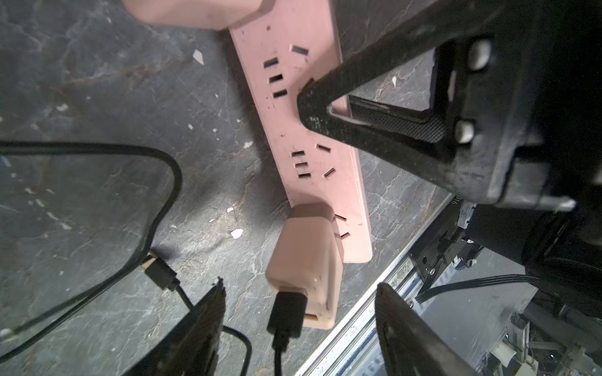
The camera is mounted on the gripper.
Is the pink adapter at column 306, row 247 at a distance of less than 0.35in from the tips of the gripper fingers?
Answer: no
In this image, how far are the gripper's fingertips from the pink power strip at column 280, row 124 in inches? Tell me briefly.
Answer: Estimated at 3in.
